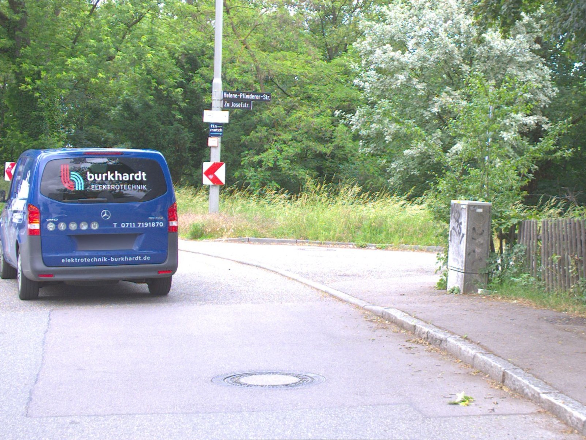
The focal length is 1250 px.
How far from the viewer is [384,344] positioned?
1108cm

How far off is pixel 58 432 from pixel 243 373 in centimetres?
242

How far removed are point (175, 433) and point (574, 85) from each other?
105 feet

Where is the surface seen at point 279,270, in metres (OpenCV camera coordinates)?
(-0.20, 0.76, 19.23)

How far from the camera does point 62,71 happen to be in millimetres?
35941

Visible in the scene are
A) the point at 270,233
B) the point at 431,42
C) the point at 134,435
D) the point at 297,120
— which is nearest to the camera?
the point at 134,435

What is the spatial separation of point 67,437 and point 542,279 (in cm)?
812

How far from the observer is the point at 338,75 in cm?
4022

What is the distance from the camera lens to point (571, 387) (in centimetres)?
826

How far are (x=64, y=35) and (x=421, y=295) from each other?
25400mm

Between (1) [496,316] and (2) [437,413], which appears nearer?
(2) [437,413]

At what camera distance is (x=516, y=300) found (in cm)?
1390

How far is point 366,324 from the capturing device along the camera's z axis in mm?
12571

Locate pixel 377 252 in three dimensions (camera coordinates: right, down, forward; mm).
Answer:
(1566, 594, 23259)

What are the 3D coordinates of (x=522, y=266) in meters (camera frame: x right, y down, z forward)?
(2.74, 0.55, 14.91)

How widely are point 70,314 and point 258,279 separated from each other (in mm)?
4518

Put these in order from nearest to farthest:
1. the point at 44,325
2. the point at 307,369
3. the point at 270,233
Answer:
the point at 307,369 → the point at 44,325 → the point at 270,233

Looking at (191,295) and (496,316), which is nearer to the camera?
(496,316)

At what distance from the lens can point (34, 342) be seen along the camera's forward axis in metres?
11.5

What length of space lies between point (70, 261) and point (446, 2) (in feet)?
62.0

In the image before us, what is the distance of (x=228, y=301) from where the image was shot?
15196 millimetres

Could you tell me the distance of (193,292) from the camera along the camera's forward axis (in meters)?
15.4

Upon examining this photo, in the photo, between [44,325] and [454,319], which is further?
[44,325]
